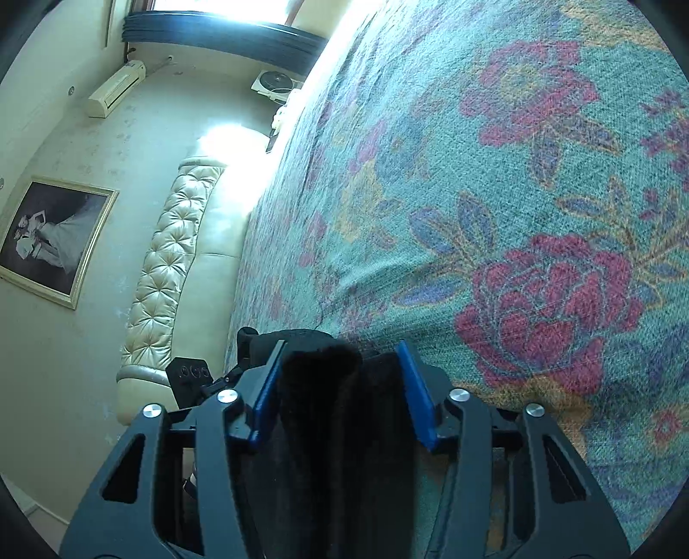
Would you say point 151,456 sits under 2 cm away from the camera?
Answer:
No
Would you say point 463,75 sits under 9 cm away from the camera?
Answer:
No
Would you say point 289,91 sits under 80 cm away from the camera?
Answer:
No
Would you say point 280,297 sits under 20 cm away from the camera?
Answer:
No
